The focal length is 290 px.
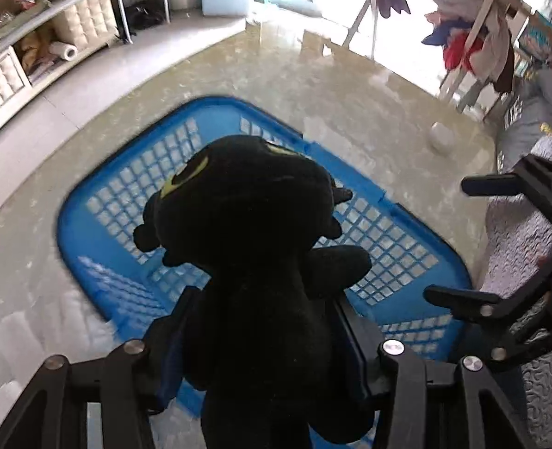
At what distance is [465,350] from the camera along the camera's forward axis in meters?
0.231

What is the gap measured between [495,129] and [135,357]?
5.834 ft

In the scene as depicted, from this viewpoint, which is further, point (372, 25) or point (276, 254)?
point (372, 25)

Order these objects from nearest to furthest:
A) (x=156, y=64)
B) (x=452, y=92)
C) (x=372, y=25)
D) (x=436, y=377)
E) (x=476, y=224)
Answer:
(x=436, y=377), (x=476, y=224), (x=452, y=92), (x=372, y=25), (x=156, y=64)

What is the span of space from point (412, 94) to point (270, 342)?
1.806 ft

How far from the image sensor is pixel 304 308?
0.086 m

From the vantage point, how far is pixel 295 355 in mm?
76

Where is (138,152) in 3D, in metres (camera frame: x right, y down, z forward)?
(-0.101, -0.053, 0.186)

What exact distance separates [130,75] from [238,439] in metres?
1.434

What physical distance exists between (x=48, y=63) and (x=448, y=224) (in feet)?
5.779

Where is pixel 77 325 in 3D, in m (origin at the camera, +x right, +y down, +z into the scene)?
(-0.214, 0.112, 0.238)

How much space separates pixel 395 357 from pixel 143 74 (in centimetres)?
141.0

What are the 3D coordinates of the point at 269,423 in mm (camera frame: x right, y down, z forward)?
(-1, 58, 67)

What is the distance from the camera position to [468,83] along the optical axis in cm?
64.1

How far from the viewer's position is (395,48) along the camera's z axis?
141.5 centimetres

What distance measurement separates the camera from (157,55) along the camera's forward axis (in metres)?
1.159

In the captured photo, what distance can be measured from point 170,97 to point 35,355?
415 mm

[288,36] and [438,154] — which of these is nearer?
[438,154]

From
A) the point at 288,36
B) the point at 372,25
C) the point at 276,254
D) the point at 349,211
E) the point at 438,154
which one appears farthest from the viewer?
the point at 372,25

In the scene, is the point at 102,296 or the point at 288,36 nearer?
the point at 102,296

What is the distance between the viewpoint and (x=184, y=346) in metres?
0.081

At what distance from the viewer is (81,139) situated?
349 millimetres

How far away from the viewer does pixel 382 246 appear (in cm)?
20.8
